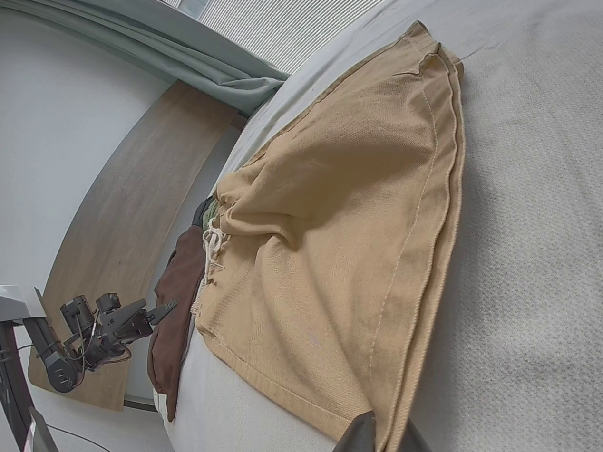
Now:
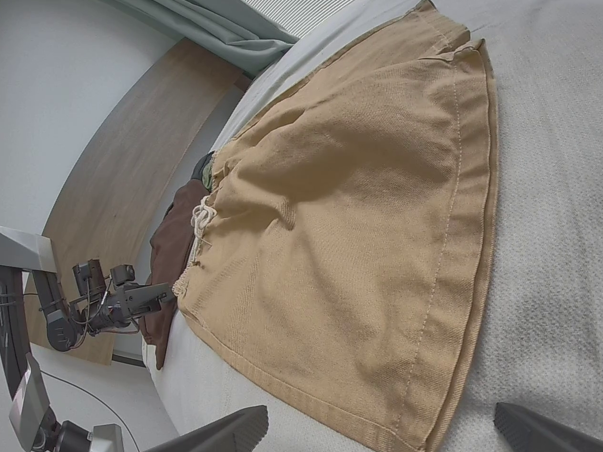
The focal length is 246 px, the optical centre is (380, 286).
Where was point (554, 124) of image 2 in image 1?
[582, 165]
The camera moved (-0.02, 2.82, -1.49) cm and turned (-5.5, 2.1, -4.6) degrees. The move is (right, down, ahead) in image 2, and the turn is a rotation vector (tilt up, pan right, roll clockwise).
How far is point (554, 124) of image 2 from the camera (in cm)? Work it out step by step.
Match in image 1: (582, 165)
Lens distortion: too large to triangulate
Depth ≈ 9.1 cm
